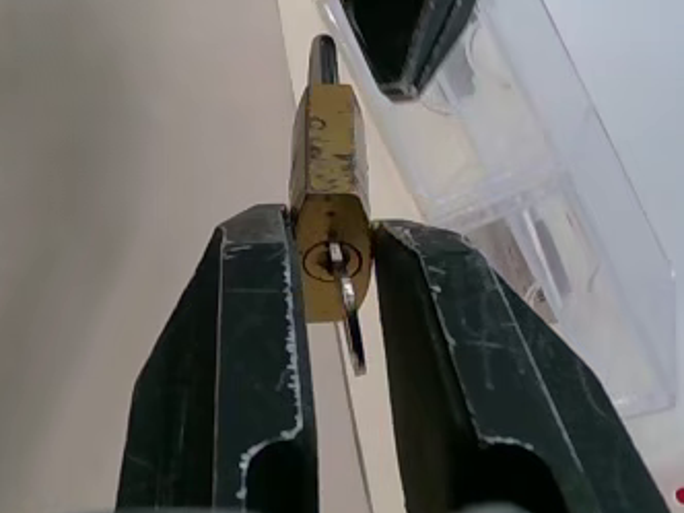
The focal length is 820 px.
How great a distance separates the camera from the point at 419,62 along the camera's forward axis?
5.27 inches

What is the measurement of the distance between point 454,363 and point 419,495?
16 millimetres

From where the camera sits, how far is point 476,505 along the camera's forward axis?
6.8 cm

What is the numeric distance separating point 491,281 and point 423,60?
68 mm

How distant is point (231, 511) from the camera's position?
0.062 m

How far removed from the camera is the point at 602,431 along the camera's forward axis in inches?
2.60

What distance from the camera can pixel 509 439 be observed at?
2.51 inches

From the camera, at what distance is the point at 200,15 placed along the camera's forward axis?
36.3 centimetres

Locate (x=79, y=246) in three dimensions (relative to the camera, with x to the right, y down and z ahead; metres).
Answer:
(-0.078, -0.003, 0.237)

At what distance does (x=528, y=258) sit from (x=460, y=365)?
392 millimetres

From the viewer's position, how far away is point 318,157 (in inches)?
4.02

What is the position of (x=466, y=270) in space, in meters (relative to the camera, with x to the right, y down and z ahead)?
(0.012, 0.001, 0.078)

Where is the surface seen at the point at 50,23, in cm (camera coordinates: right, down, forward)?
(-9.8, -7.8, 26.1)

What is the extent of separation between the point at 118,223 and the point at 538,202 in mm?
255

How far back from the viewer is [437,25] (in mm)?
135

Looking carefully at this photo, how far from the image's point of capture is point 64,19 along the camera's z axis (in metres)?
0.269
